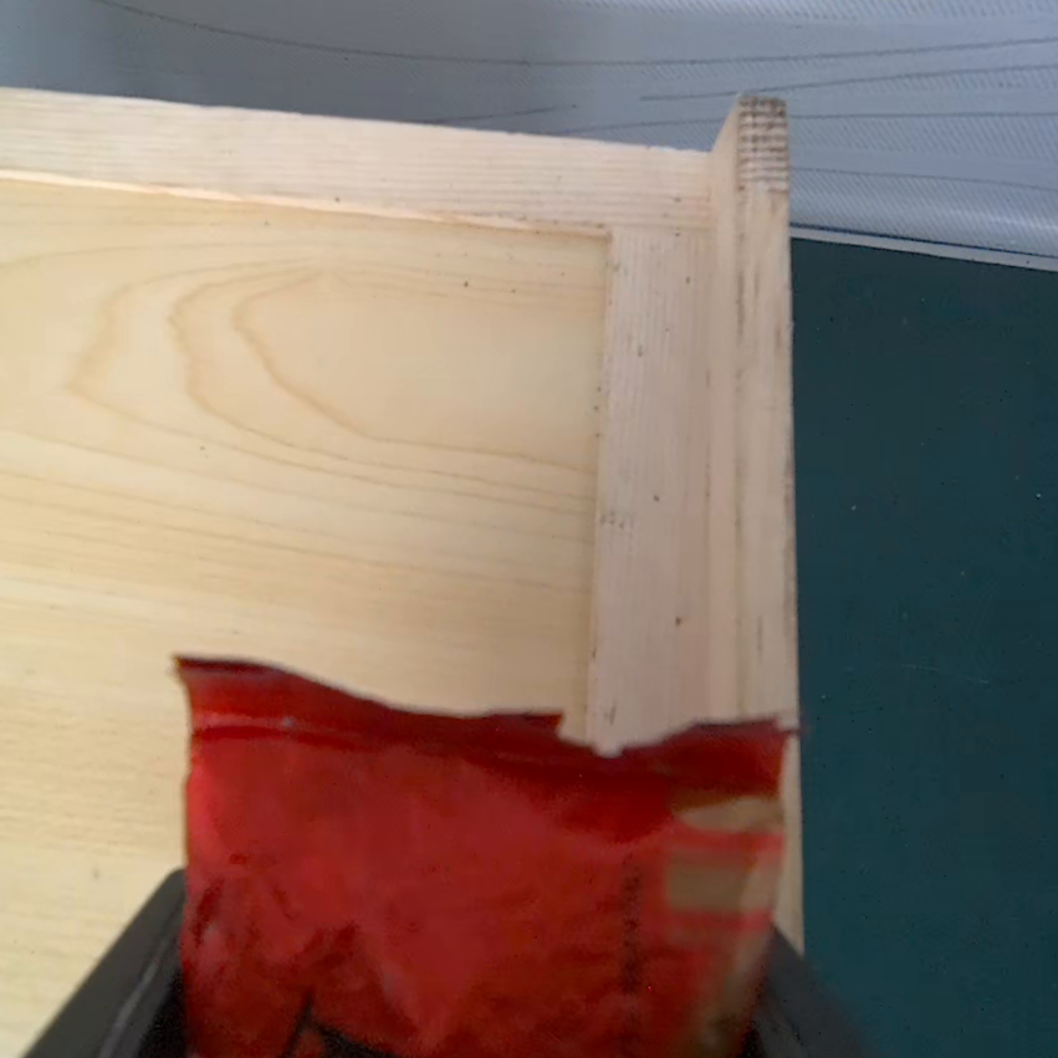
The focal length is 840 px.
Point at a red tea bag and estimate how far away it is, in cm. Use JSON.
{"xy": [473, 950], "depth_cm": 6.7}
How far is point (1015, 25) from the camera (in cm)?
30.6
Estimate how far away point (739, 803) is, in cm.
6.6
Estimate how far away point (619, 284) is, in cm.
16.0
